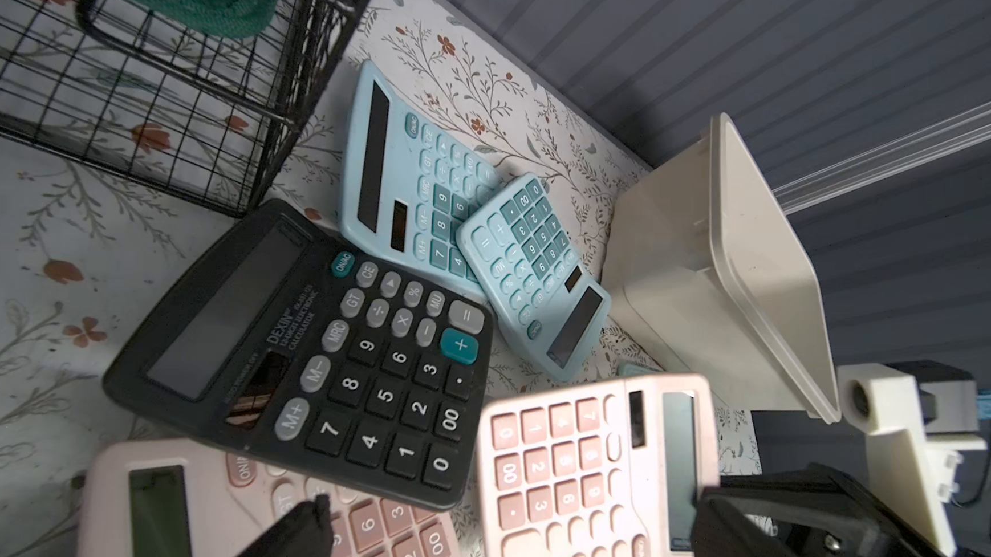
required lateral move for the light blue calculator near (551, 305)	right
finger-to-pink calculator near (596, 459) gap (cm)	13.1
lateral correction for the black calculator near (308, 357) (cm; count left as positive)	9.2
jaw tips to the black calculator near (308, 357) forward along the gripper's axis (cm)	8.6
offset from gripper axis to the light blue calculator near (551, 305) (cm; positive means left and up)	-3.8, -6.3
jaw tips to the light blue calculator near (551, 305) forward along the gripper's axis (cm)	23.0
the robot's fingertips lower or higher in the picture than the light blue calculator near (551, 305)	lower
